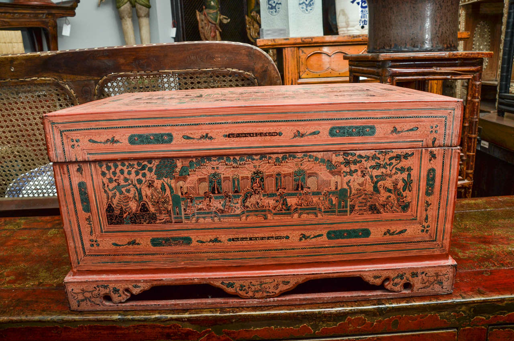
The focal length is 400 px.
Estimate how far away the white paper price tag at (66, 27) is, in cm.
345.9
